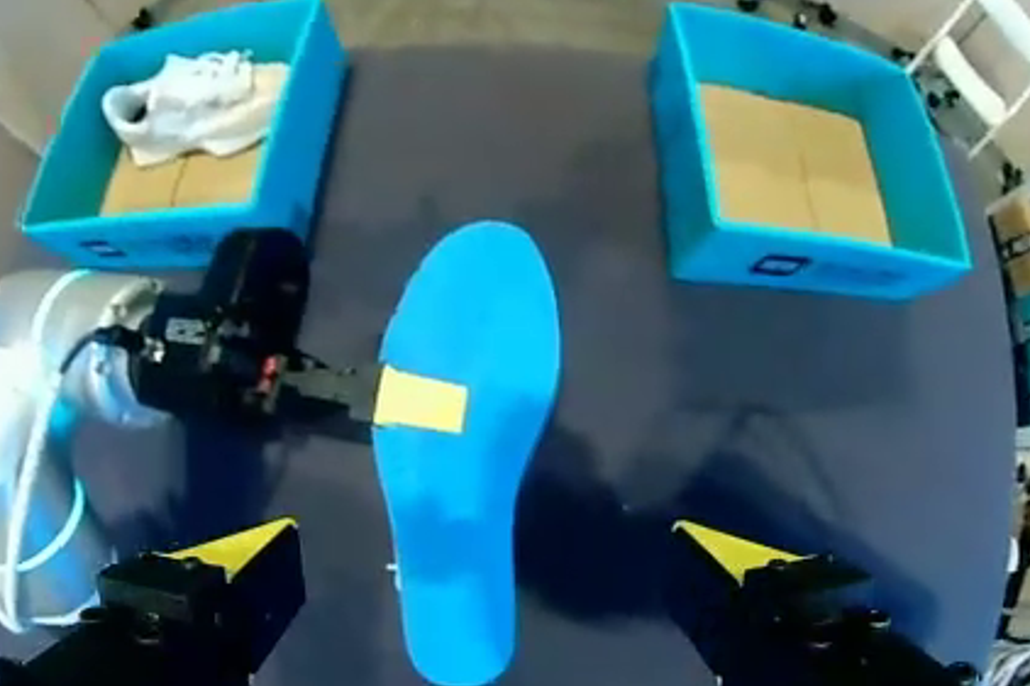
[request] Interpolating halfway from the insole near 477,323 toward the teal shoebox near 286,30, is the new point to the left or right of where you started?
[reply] left
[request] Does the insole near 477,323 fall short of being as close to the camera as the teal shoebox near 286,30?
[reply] no
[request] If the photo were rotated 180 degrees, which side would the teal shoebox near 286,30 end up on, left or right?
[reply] right
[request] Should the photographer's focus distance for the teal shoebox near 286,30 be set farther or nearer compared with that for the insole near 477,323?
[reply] farther
